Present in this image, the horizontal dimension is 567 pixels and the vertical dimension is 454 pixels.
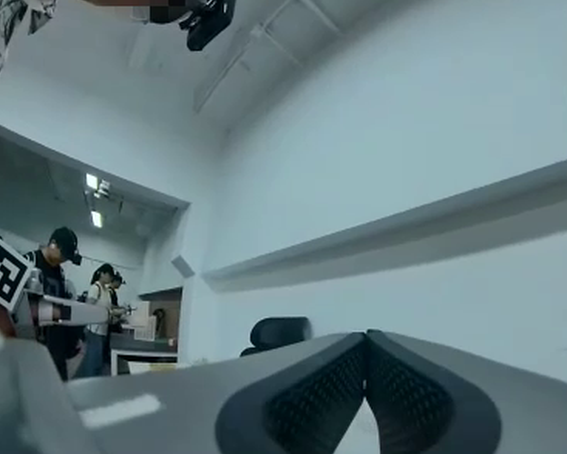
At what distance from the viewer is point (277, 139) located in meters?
1.583

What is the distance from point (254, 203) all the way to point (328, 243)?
2.299ft

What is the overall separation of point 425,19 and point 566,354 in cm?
156.9

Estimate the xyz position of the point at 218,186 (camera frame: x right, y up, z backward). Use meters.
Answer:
(-0.626, 0.382, -2.312)

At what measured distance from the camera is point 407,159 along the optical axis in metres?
0.708

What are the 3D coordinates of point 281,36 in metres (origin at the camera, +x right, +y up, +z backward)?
(-0.113, 1.470, -1.567)

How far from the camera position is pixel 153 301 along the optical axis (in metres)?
4.311

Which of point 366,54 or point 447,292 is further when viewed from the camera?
point 366,54

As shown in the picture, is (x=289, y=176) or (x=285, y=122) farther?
(x=285, y=122)

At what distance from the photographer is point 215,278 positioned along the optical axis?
205.9 centimetres

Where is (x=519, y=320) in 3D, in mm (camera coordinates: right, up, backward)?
(628, -283, -404)

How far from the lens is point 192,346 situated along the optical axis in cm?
187.8

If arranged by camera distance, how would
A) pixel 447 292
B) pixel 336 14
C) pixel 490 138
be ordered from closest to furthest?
1. pixel 490 138
2. pixel 447 292
3. pixel 336 14

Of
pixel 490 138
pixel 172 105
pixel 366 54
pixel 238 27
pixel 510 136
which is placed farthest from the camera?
pixel 172 105

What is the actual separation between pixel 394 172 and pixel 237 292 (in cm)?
141.8

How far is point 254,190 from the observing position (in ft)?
5.296

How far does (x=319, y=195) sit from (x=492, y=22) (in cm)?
110.4

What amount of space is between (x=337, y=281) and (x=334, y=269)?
0.061 m

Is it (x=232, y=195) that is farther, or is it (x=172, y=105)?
(x=172, y=105)

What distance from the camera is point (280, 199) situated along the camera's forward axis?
130.3 centimetres

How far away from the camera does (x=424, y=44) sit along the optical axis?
30.50 inches

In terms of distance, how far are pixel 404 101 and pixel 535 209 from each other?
25.87 inches

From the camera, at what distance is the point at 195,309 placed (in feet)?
6.537
